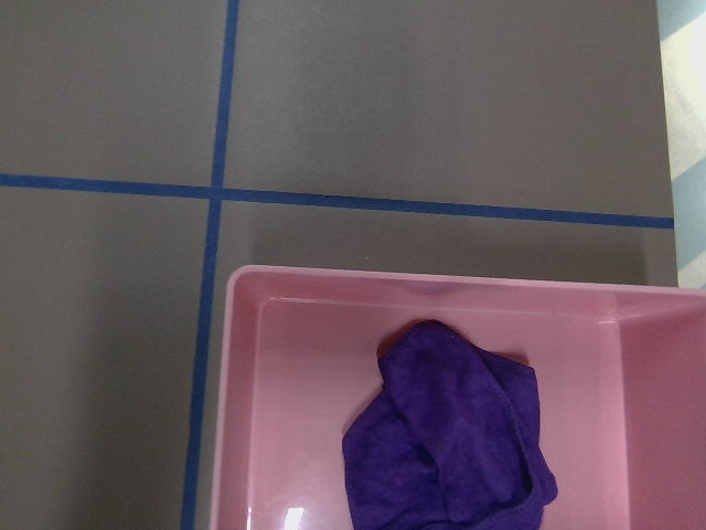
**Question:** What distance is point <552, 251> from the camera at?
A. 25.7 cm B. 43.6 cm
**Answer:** B

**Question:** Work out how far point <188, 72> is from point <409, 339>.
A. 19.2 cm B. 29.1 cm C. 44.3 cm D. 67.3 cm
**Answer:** B

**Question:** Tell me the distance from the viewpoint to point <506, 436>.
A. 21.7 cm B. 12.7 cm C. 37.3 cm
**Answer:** C

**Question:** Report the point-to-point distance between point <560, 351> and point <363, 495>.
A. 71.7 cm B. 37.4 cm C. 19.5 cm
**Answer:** C

